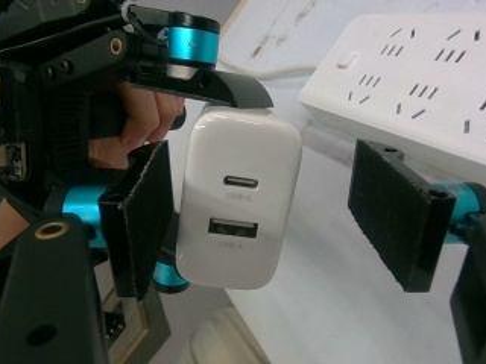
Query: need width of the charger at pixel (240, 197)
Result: approximately 2.7 cm
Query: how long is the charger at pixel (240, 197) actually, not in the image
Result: approximately 4.7 cm
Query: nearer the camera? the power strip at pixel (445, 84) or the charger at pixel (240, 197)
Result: the charger
